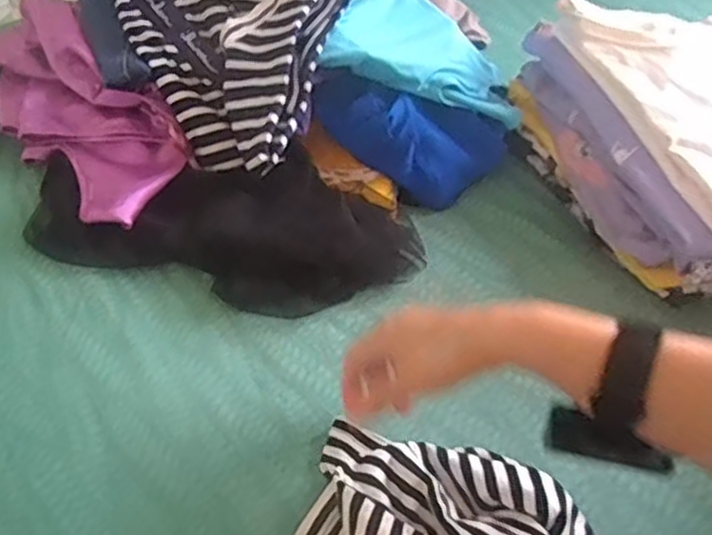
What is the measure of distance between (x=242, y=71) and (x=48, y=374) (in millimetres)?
344

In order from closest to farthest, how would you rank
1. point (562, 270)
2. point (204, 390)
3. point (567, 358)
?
point (567, 358) < point (204, 390) < point (562, 270)

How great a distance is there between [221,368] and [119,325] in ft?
0.332

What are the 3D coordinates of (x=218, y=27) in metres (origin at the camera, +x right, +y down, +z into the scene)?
(-0.146, -0.250, 0.722)

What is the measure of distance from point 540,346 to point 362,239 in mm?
240

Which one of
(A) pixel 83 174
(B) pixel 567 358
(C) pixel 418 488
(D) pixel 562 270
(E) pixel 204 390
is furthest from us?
(D) pixel 562 270

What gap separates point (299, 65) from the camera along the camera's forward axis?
0.673 metres

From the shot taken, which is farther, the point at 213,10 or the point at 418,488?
the point at 213,10

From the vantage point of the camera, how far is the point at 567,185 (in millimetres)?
813

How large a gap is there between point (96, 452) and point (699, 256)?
51.7 cm

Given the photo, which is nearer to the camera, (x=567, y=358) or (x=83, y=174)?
(x=567, y=358)

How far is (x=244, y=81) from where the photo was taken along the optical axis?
2.249 feet

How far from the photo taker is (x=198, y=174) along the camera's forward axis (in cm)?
70.7

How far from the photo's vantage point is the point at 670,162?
27.03 inches

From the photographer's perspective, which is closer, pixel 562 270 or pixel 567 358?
pixel 567 358

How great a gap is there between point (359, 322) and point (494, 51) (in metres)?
0.523

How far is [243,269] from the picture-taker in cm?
62.8

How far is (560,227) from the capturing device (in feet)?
2.555

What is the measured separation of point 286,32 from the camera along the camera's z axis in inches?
26.66

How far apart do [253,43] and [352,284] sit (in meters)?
0.254

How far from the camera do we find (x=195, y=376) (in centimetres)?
57.4

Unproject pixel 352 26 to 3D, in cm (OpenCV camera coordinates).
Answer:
(-0.9, -23.8, 71.4)

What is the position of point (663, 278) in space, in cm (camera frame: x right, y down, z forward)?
(26.4, 1.1, 69.0)
